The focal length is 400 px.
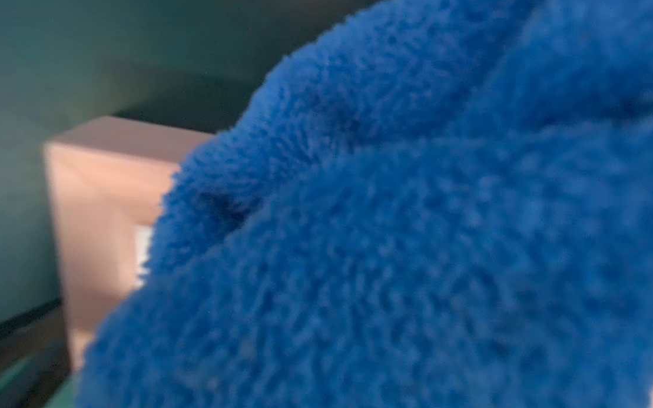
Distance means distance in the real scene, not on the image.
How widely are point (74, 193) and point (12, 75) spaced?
0.040 metres

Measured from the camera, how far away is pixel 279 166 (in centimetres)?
6.9

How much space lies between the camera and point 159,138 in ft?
0.322

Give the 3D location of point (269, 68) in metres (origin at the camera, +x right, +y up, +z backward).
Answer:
(-0.014, 0.031, -0.097)

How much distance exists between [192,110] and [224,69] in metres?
0.013

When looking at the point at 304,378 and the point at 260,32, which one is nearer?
the point at 304,378

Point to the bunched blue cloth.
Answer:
(444, 245)

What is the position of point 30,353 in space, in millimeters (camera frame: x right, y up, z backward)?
(-79, -37, -107)

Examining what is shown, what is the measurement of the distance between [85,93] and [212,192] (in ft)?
0.198

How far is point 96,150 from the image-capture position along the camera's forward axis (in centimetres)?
8.9

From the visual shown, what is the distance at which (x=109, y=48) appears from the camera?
10.0cm

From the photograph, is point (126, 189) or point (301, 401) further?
point (126, 189)

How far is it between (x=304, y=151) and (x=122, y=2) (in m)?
0.065

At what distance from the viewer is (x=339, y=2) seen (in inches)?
3.54

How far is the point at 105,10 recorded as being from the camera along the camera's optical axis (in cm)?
9.7

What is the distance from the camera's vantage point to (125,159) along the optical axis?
8.9 cm

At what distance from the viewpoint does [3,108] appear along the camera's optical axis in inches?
4.26

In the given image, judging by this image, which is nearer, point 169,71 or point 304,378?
point 304,378
